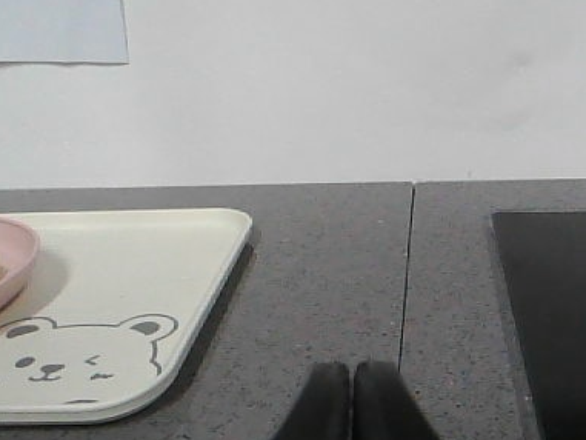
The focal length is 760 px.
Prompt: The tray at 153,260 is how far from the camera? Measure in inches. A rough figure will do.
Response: 21 inches

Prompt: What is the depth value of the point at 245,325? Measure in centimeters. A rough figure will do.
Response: 43 centimeters

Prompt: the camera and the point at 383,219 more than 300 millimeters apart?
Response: Yes

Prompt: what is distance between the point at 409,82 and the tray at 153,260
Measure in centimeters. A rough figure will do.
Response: 27 centimeters

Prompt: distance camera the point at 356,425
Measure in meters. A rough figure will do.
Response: 0.10 meters

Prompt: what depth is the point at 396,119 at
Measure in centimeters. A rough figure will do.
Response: 66 centimeters

